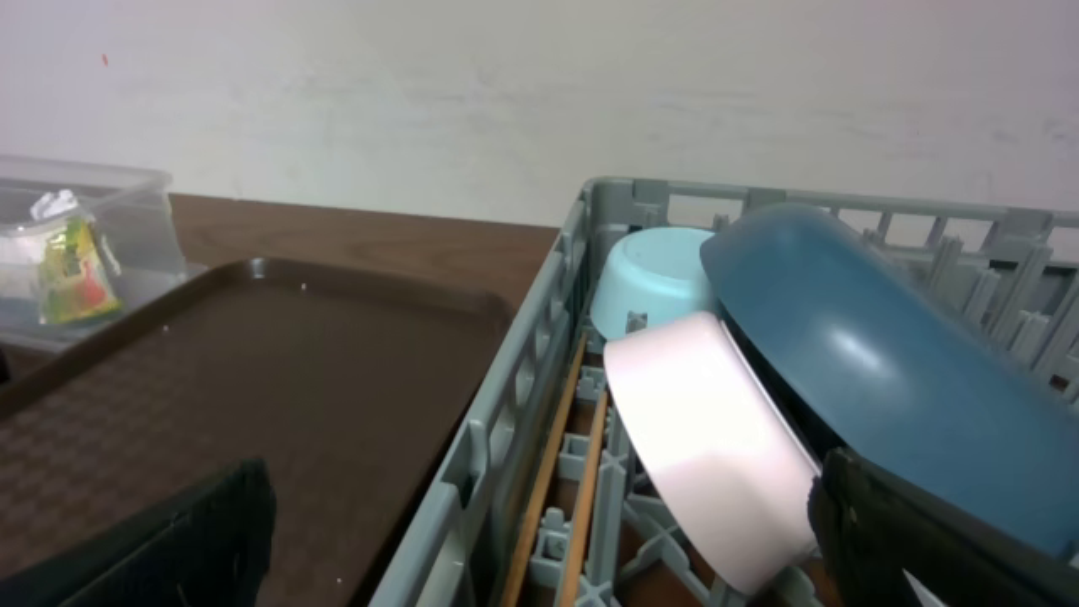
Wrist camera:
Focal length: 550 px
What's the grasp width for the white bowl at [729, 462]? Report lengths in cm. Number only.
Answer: 5.0
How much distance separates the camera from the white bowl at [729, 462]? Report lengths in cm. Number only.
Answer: 18.7
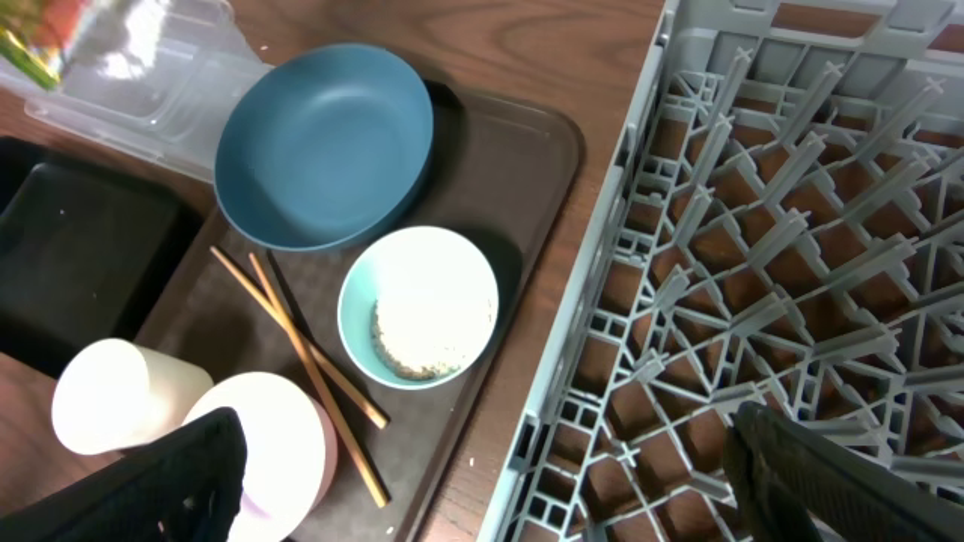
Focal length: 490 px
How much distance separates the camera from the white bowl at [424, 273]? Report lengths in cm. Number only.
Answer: 39.4
